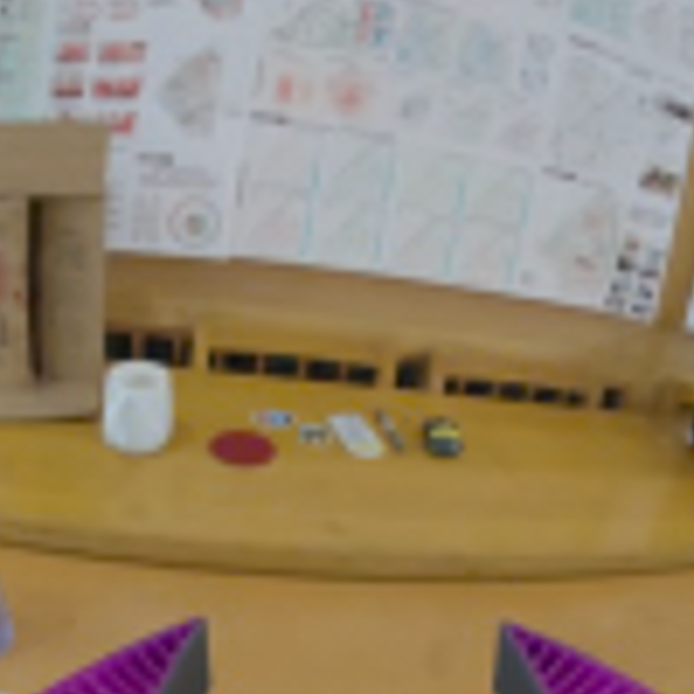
- Checking: how far is the point at column 405, row 392 from my camera right now? (in cm) Use a full sentence.
- Measured from the camera, the point at column 405, row 392 is 108 centimetres away.
- Please report the distance between the lens and the brown cardboard box. (in cm) Use a full sentence. It may not be in the frame, in which case answer "not visible".
- The camera depth at the brown cardboard box is 82 centimetres.
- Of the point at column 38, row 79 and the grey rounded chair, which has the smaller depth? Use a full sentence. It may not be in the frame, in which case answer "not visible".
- not visible
- Any idea how far the point at column 690, row 239 is from the point at column 530, row 475? (in cm) Use a full sentence.
- In the real scene, the point at column 690, row 239 and the point at column 530, row 475 are separated by 63 centimetres, point to point.
- Can the camera see the white cup right now?
- Yes
